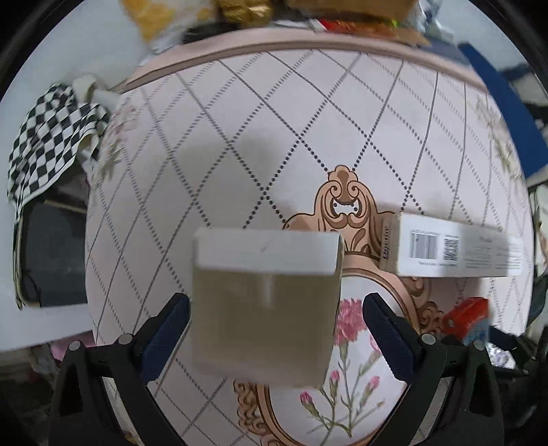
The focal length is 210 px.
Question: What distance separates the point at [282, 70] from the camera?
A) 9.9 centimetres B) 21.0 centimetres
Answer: B)

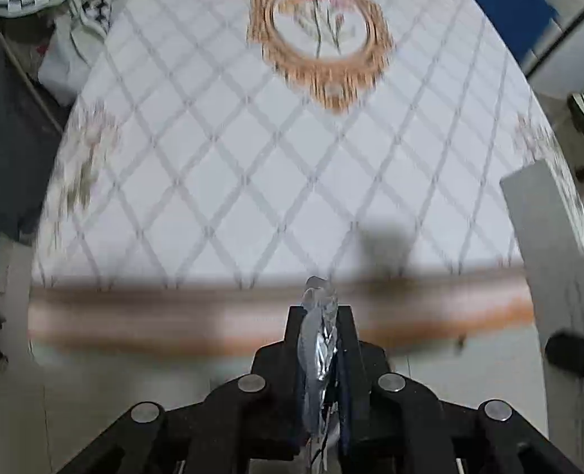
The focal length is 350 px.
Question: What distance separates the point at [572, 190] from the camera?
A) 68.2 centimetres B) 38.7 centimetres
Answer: B)

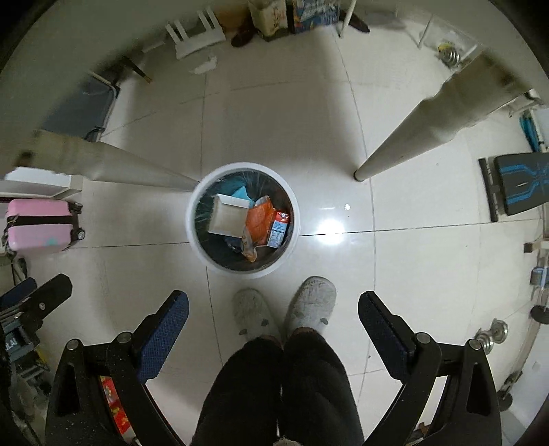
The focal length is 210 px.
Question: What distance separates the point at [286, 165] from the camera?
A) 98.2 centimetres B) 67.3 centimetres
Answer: B)

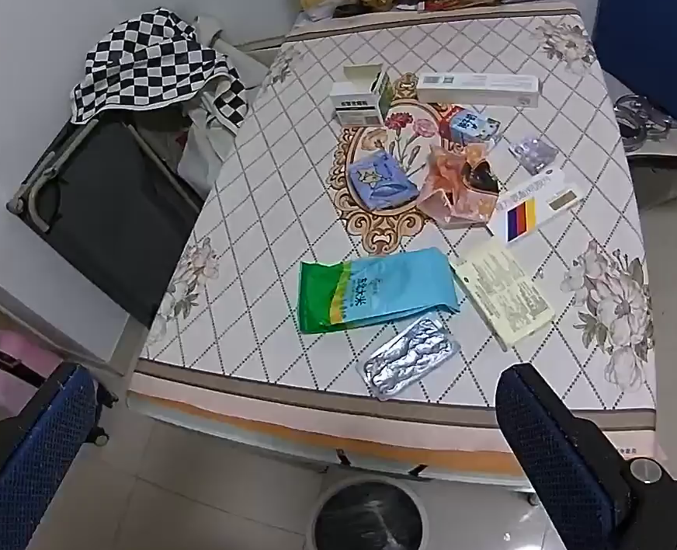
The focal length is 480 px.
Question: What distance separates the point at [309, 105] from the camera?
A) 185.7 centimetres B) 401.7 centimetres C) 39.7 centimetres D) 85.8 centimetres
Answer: D)

